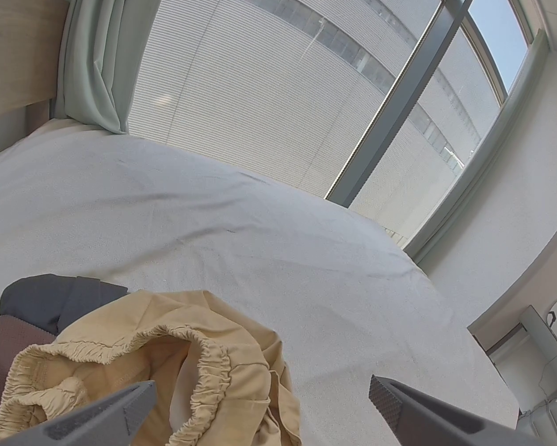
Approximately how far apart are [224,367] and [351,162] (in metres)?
1.533

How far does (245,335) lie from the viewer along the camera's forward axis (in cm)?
17.5

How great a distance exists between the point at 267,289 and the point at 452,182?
2142 mm

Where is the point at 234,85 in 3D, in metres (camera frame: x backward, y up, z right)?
(-1.023, 0.661, -0.192)

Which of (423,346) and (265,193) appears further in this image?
(265,193)

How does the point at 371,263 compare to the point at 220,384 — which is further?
the point at 371,263

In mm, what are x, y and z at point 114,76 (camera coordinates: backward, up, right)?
(-682, 585, -590)

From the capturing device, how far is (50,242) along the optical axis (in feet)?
0.837

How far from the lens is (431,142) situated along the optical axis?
59.75 inches

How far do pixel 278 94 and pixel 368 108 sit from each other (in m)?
0.585

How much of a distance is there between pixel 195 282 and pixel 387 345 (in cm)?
44.8

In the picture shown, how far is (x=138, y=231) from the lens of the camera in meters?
0.381

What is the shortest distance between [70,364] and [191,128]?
3.686 feet

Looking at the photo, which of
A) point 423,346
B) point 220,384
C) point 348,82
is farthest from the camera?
point 348,82

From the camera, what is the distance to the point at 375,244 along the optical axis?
3.738ft

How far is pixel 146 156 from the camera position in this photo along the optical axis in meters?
0.704

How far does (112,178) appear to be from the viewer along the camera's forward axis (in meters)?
0.489

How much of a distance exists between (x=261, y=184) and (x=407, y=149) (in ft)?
3.681

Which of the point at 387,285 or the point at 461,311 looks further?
the point at 461,311

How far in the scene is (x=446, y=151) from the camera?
1.609 metres

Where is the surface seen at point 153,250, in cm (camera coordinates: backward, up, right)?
(-36.4, -4.1, -21.8)

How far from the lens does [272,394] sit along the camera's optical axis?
0.202m

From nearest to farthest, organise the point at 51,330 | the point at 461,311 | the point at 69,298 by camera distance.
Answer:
the point at 51,330, the point at 69,298, the point at 461,311
